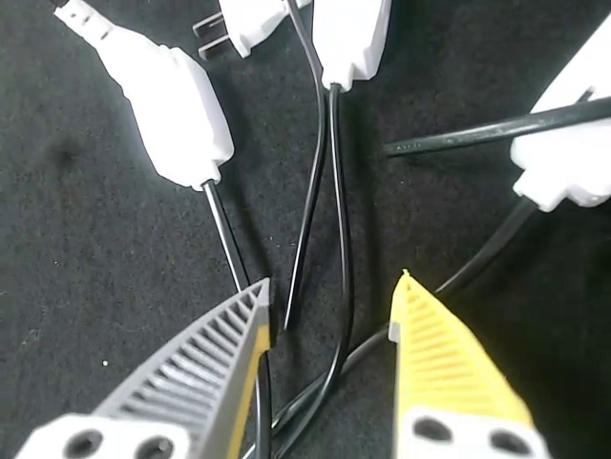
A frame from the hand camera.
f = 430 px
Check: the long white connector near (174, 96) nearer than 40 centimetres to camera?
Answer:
Yep.
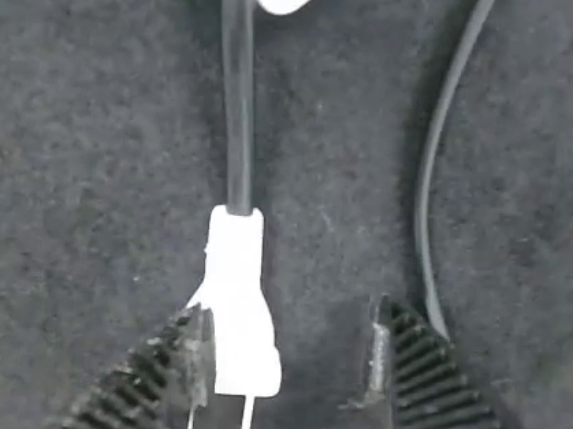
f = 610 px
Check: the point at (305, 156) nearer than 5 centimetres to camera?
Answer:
Nope.
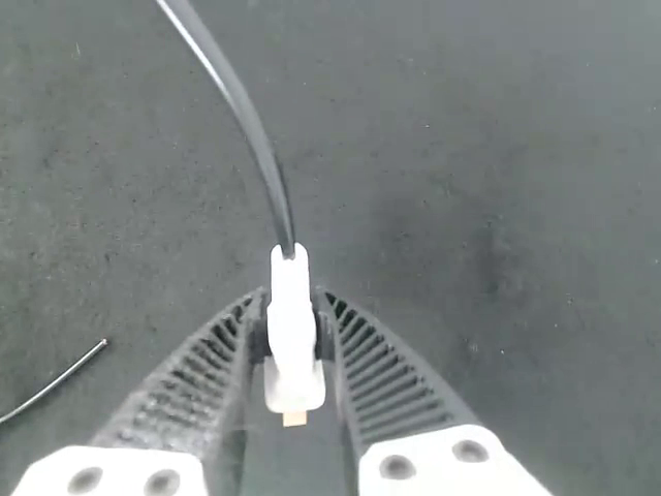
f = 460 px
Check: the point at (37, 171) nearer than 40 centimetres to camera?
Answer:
Yep.
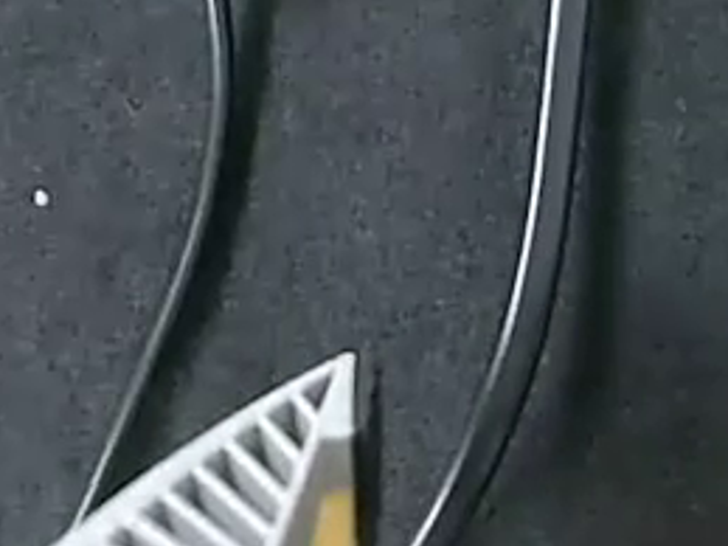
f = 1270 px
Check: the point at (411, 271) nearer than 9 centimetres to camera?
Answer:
Nope.
